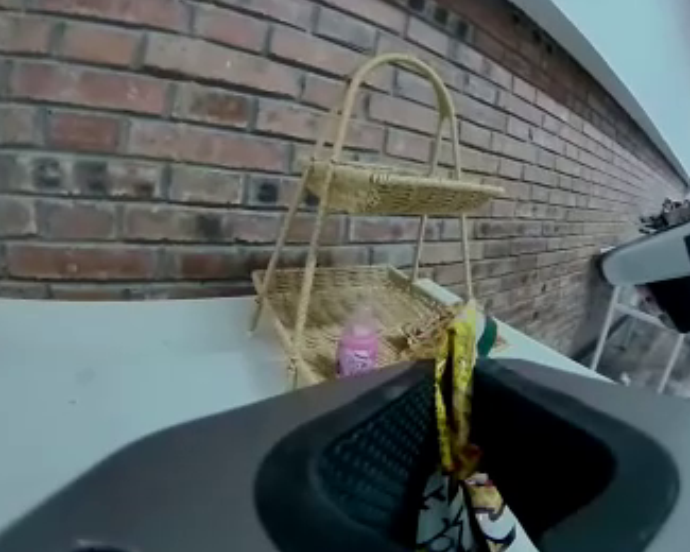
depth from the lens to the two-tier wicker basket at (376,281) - 0.52 m
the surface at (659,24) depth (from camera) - 0.71 m
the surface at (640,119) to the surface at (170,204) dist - 1.81 m
